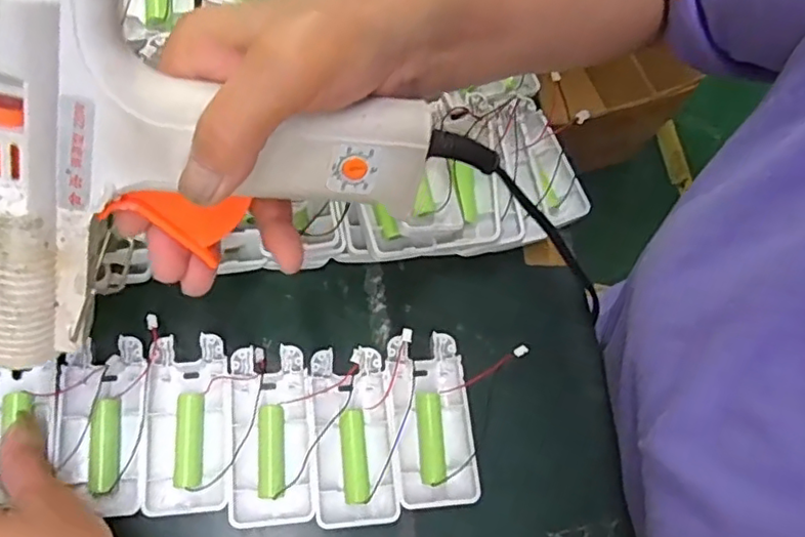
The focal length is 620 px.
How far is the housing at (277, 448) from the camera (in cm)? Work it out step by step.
Edge pixels: (282, 344), (282, 525)
Actual size: about 10.0 cm
Apparent size = 525 - 344 = 181 px
Distance = focal length * actual size / apparent size = 620 * 10.0 / 181 = 34.3 cm
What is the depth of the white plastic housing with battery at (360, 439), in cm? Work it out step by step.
Edge pixels: (358, 347), (364, 526)
Actual size: about 9.9 cm
Apparent size = sqrt((364 - 358)^2 + (526 - 347)^2) = 179 px
Distance = focal length * actual size / apparent size = 620 * 9.9 / 179 = 34.3 cm
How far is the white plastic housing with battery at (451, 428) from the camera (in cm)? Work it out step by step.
Edge pixels: (434, 331), (450, 506)
Actual size: about 10.0 cm
Apparent size = sqrt((450 - 434)^2 + (506 - 331)^2) = 176 px
Distance = focal length * actual size / apparent size = 620 * 10.0 / 176 = 35.2 cm
